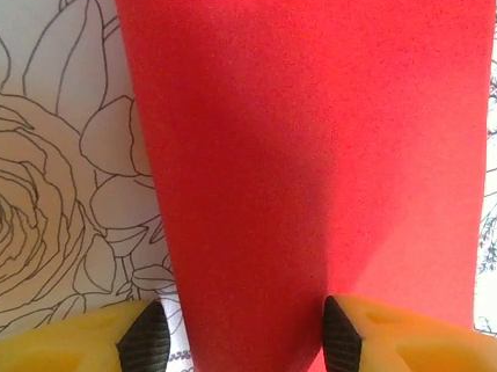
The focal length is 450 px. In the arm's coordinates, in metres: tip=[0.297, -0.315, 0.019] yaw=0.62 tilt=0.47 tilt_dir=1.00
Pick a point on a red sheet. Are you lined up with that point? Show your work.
Red sheet: at (308, 13)
Going straight down, the gripper lands at: (239, 315)
Error right in the picture ~ 0.015 m
Error up in the picture ~ 0.059 m
Picture right, in the arm's axes = (cos(yaw), sin(yaw)) = (cos(0.62), sin(0.62)) = (0.814, 0.581)
Picture up, in the arm's axes = (-sin(yaw), cos(yaw)) = (-0.581, 0.814)
Move = error right * picture right + error up * picture up = 0.015 * (0.814, 0.581) + 0.059 * (-0.581, 0.814) = (-0.022, 0.057) m
New position = tip + move = (0.297, -0.315) + (-0.022, 0.057) = (0.275, -0.258) m
Length of the move = sqrt((-0.022)**2 + 0.057**2) = 0.061 m
Lined up (within 0.02 m)? 0.061 >= 0.02, so no
